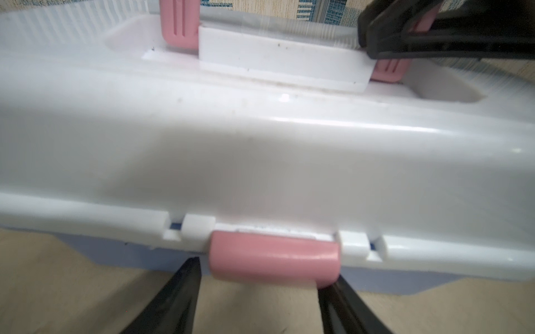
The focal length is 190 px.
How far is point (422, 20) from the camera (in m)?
0.090
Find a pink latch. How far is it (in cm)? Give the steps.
Position in the image: (179, 12)
Edges: (161, 24), (199, 24)
Apparent span = 199 - 161 = 38 px
Actual span ≈ 1.9 cm
Distance = focal length × actual span / apparent span = 190 × 1.9 / 38 = 9.5 cm
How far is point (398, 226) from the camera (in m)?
0.072
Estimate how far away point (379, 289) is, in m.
0.127
